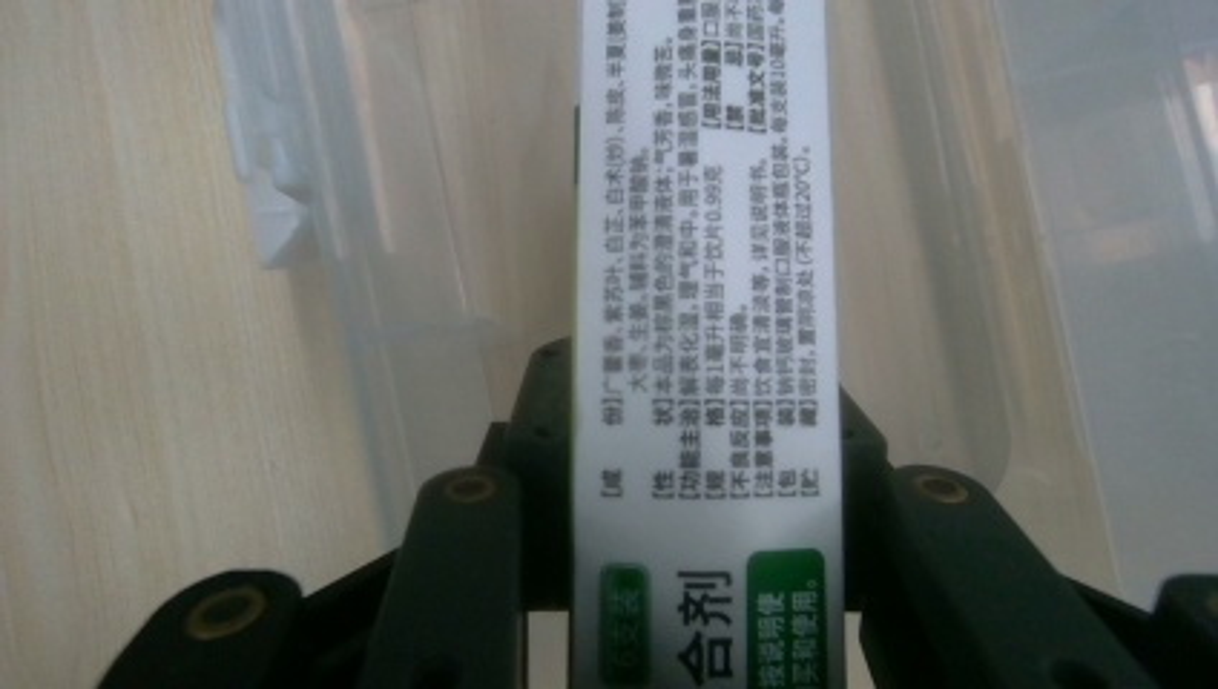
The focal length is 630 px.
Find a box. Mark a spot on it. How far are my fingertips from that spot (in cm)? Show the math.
Where the fingertips would meet: at (657, 380), depth ~ 11.2 cm
Box: at (702, 288), depth ~ 7.0 cm
Ahead = object depth - fingertip depth = 7.0 - 11.2 = -4.2 cm
Right of the fingertips ~ 0.2 cm
Down from the fingertips ~ -1.3 cm
Straight-line distance = sqrt(ahead**2 + right**2 + down**2) = sqrt((-4.2)**2 + 0.2**2 + (-1.3)**2) = 4.4 cm
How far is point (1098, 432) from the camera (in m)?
0.218
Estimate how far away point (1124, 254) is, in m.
0.218
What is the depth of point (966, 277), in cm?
21.7
